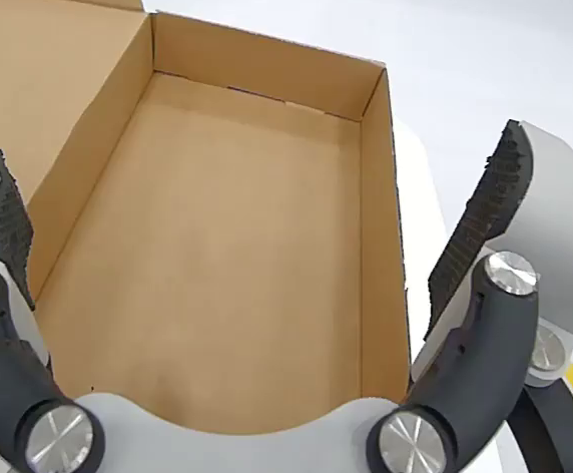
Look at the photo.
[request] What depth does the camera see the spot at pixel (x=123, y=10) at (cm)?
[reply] roughly 36.7 centimetres
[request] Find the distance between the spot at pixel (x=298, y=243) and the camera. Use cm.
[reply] roughly 36.6 centimetres
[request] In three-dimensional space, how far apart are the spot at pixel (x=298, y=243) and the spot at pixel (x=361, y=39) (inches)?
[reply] roughly 50.3 inches
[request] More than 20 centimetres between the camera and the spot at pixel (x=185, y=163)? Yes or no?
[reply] yes
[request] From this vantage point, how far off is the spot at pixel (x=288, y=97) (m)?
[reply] roughly 0.439 metres
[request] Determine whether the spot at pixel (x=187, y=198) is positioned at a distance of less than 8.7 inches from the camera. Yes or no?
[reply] no
